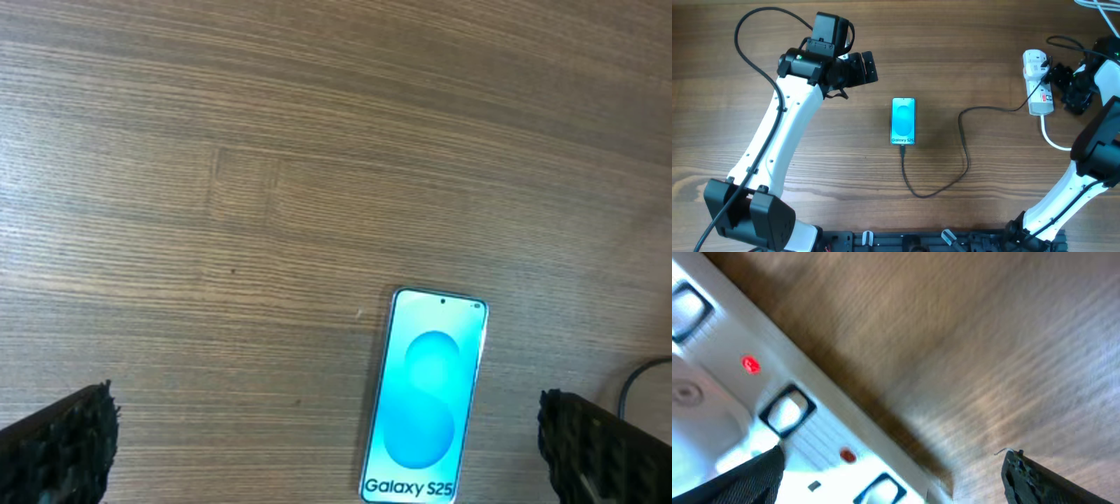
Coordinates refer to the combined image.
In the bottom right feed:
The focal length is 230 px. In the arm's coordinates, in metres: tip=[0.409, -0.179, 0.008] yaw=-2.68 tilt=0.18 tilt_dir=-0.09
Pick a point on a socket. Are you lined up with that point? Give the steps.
Socket: pixel (790, 411)
Where the gripper would land: (895, 451)
Offset right in the image ≈ -0.041 m
Offset up in the image ≈ 0.020 m
Image right, in the arm's axes = (cos(yaw), sin(yaw)) = (cos(-2.68), sin(-2.68)) = (-0.895, -0.445)
Image up, in the arm's axes = (-sin(yaw), cos(yaw)) = (0.445, -0.895)
Move = offset right * image right + offset up * image up = -0.041 * (-0.895, -0.445) + 0.020 * (0.445, -0.895) = (0.046, 0.000) m
New position = tip + move = (0.409, -0.179) + (0.046, 0.000) = (0.455, -0.179) m
Length of the move = sqrt(0.046^2 + 0.000^2) = 0.046 m
Lined up (within 0.02 m)? 0.046 >= 0.02, so no
